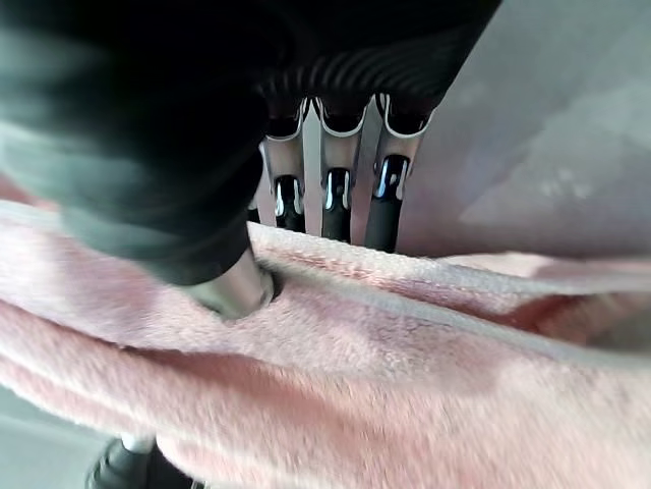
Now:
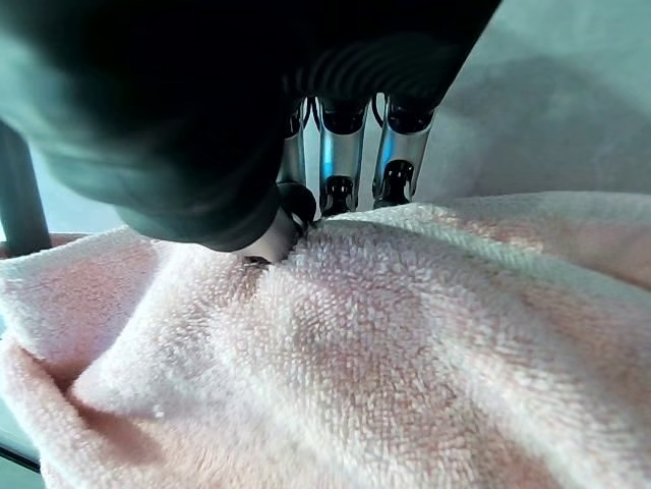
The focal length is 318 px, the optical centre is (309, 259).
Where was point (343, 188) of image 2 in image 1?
moved
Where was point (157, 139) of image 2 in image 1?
on the gripper
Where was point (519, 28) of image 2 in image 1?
out of view
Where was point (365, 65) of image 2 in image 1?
on the gripper
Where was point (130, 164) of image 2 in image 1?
on the gripper
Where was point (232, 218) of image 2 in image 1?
on the gripper
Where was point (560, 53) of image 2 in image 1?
out of view
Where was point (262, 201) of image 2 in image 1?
on the gripper
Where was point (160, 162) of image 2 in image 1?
on the gripper
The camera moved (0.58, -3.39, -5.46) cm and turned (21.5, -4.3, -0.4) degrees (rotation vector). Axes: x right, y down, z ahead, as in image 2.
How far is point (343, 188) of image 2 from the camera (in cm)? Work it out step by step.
Same point in image 1: it moved, so can't triangulate
Estimated depth: about 13.0 cm
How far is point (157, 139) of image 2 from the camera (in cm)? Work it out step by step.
Same point in image 1: it moves with the camera, so can't triangulate
Estimated depth: about 5.1 cm
